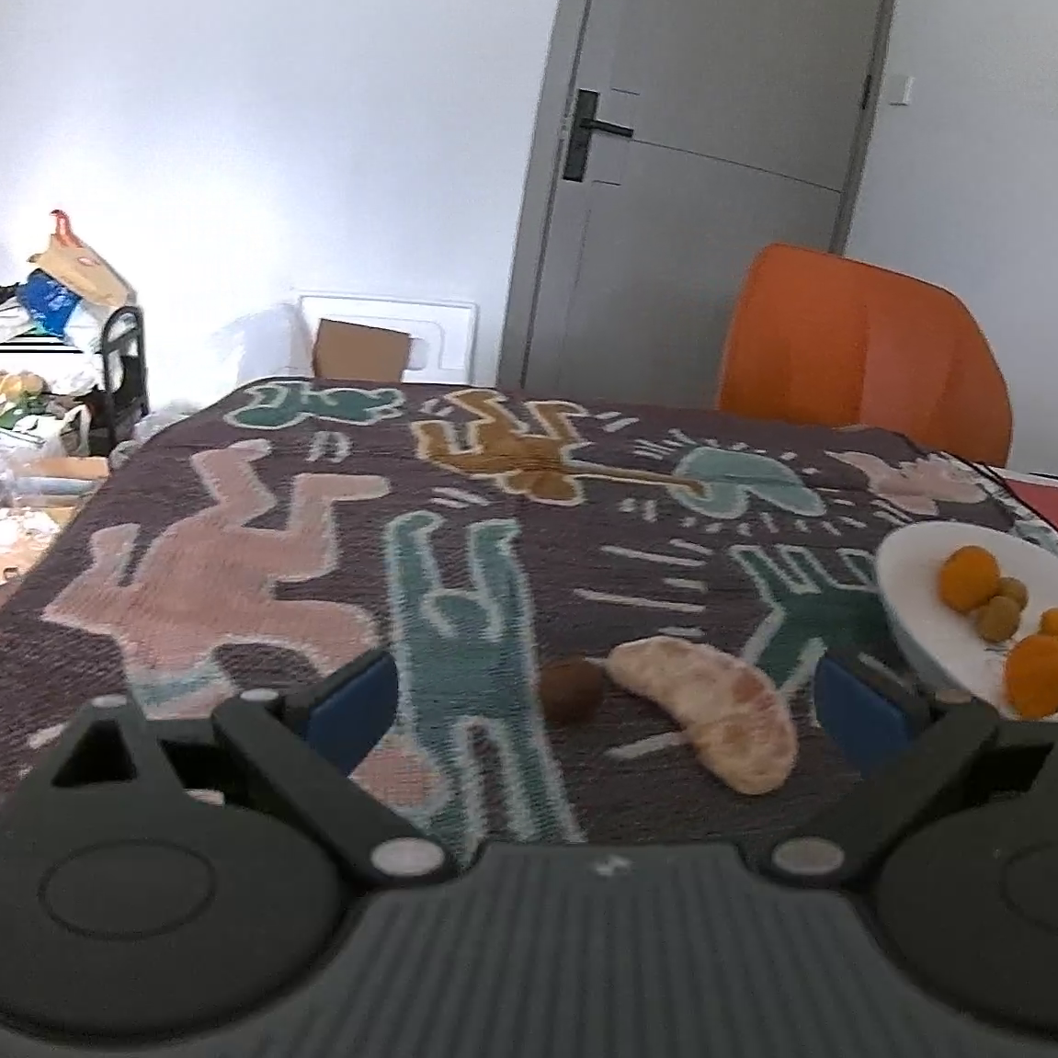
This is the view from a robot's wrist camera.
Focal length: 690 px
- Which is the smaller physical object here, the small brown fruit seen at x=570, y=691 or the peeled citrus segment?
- the small brown fruit
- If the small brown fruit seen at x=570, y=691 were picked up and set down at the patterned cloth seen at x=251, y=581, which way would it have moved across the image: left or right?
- left
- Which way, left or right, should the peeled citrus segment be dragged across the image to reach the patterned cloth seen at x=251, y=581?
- left
